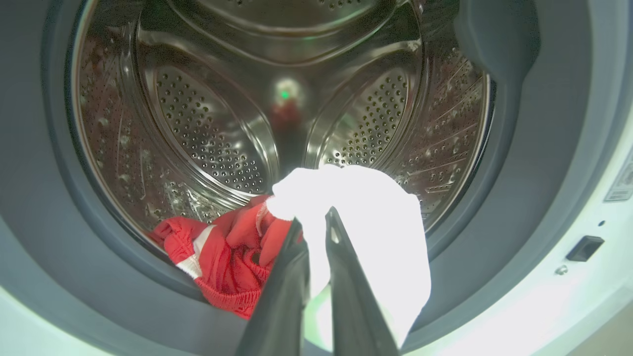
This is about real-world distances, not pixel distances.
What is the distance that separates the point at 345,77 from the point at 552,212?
370 millimetres

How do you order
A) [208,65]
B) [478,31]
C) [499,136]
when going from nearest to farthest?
[478,31]
[499,136]
[208,65]

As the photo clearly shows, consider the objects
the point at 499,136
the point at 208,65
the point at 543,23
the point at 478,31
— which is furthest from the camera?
the point at 208,65

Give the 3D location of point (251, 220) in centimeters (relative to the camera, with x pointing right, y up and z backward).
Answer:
(-7.2, -3.1, -26.8)

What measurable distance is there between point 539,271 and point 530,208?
62 mm

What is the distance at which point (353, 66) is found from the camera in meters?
0.41

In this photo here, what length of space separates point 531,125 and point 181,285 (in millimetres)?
291

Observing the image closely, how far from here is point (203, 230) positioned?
0.25 metres

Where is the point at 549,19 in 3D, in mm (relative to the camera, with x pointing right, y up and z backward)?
(116, 88, -112)

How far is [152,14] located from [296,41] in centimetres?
21.6

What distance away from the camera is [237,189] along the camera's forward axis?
50.5cm

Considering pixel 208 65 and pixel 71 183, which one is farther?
pixel 208 65

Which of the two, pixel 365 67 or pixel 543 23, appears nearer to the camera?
pixel 543 23

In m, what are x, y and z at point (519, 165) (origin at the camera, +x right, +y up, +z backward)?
(0.141, 0.019, -0.165)

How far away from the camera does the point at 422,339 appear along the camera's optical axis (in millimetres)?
200

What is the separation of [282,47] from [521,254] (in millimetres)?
413

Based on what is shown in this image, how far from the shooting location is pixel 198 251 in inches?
8.84

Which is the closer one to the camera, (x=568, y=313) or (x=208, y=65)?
(x=568, y=313)

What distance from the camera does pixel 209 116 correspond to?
438 mm

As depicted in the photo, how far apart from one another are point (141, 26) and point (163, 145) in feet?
0.62

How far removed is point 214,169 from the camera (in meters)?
0.48

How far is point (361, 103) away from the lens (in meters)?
0.45

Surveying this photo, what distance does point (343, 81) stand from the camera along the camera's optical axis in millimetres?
430
